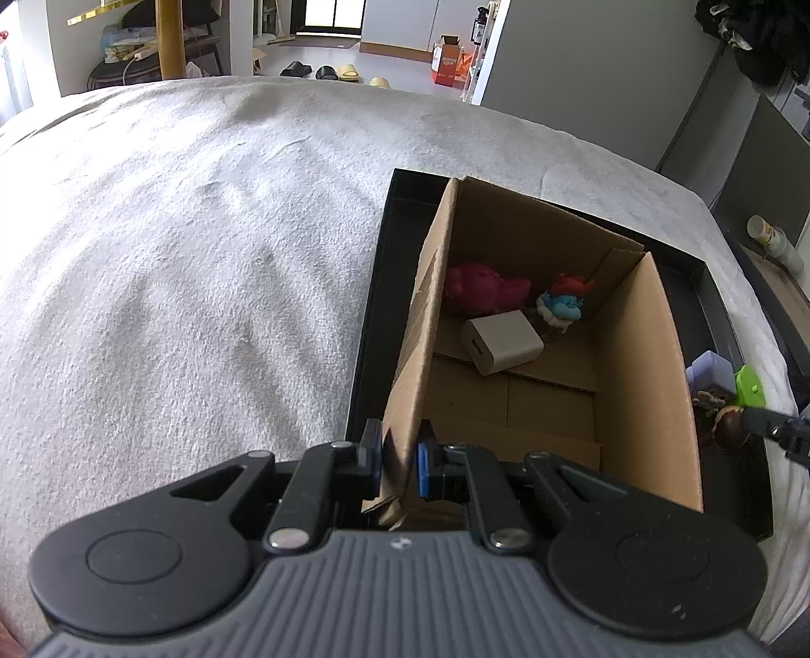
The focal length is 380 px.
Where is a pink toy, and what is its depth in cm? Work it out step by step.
Pixel: (476, 291)
Edge pixels: (479, 315), (491, 268)
Size in the image = √((491 − 479)² + (315 − 268)²) = 49 px
Real size ≈ 3.5 cm
Depth = focal length × real size ÷ size in the image = 380 × 3.5 ÷ 49 = 27.1 cm
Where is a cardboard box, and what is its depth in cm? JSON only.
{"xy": [603, 398], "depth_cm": 25.5}
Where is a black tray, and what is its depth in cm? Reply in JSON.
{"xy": [690, 302], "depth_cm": 37.6}
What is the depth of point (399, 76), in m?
1.94
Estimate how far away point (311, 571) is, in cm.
4.8
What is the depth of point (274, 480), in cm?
8.4
